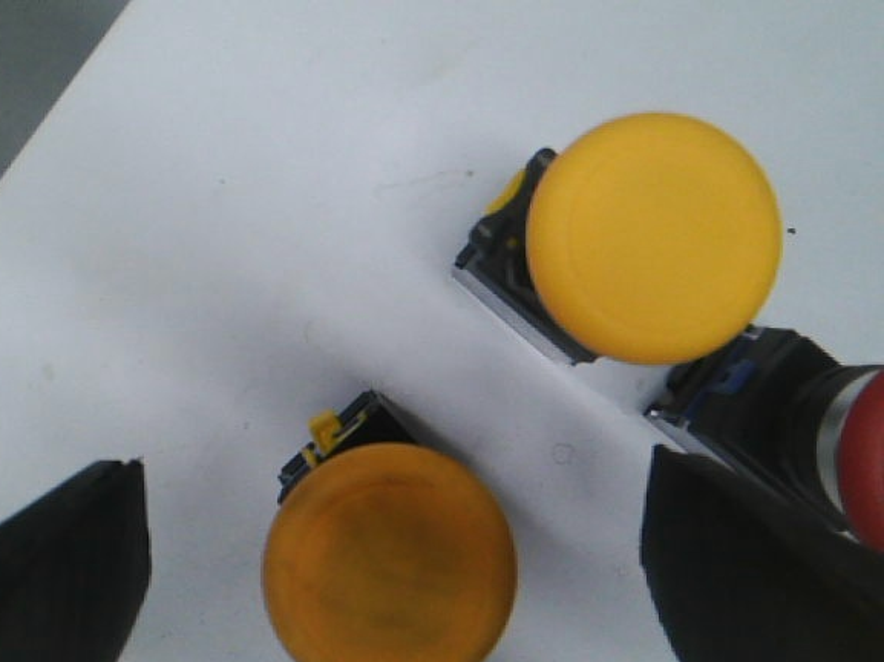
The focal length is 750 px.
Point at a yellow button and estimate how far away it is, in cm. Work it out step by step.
Location: (654, 229)
Opposite edges: (527, 238), (780, 238)
Apparent span = 780 - 527 = 253 px
True span ~ 3.8 cm
Depth = focal length * true span / apparent span = 750 * 3.8 / 253 = 11.3 cm
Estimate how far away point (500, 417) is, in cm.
18.9
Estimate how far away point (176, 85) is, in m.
0.183
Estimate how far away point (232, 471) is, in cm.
18.5
